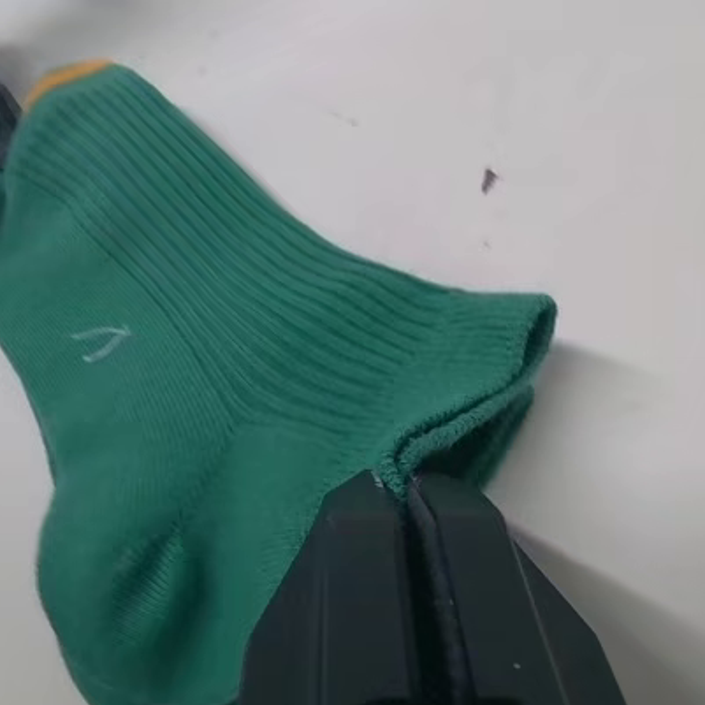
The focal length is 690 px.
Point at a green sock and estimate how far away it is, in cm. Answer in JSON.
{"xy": [218, 364], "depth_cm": 14.9}
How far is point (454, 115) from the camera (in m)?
0.166
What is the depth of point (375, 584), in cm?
6.7
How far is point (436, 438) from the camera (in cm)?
10.5
